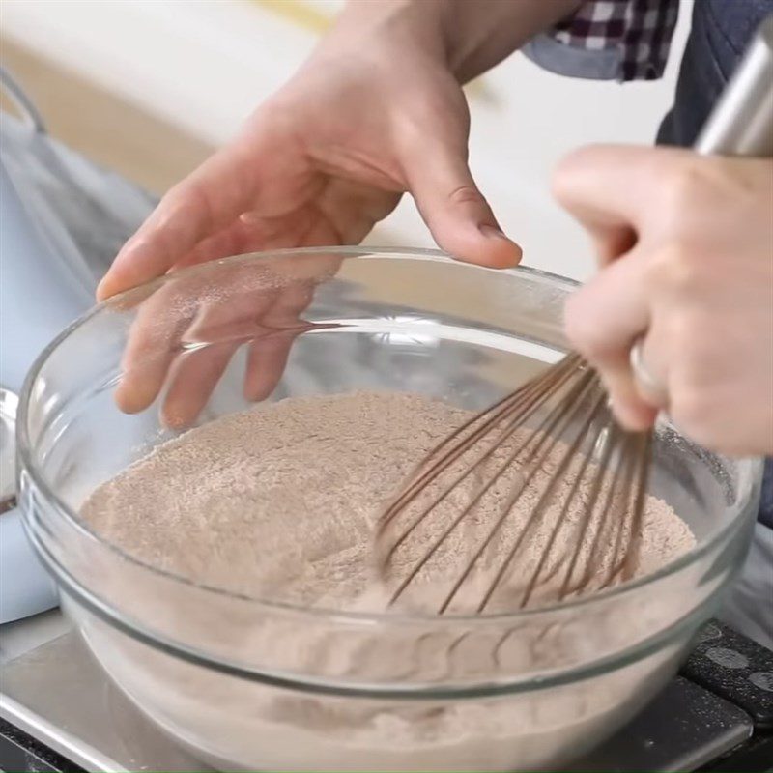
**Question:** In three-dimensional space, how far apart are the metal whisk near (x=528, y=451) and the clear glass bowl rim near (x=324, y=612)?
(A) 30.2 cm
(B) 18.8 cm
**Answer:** B

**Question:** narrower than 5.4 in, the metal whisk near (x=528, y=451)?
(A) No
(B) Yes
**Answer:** B

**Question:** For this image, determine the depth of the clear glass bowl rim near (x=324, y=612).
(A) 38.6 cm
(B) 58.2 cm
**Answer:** B

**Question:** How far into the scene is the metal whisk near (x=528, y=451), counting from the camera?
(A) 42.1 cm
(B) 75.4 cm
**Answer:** B

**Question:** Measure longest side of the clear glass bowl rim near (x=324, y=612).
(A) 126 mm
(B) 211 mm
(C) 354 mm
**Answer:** B

